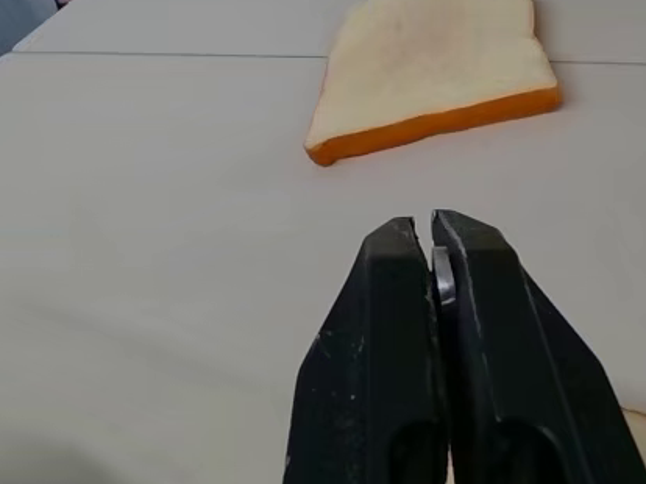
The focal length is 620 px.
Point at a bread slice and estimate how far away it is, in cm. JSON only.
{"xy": [439, 55], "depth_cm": 28.0}
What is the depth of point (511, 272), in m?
0.077
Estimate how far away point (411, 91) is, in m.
0.269
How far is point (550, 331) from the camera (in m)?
0.070
